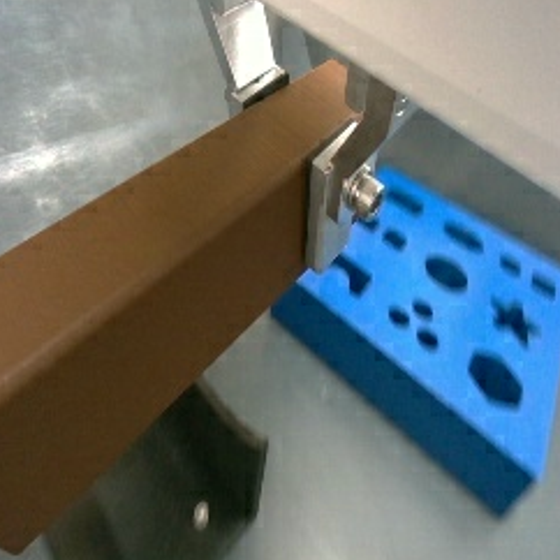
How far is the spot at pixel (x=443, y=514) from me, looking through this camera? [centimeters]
26.6 centimeters.
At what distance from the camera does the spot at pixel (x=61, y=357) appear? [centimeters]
9.0 centimeters.
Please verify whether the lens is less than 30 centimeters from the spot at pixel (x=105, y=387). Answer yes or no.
Yes.
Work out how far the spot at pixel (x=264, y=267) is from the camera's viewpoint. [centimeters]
13.8 centimeters.
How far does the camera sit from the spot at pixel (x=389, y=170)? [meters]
0.471 meters.
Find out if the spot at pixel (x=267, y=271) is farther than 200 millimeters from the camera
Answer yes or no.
No.
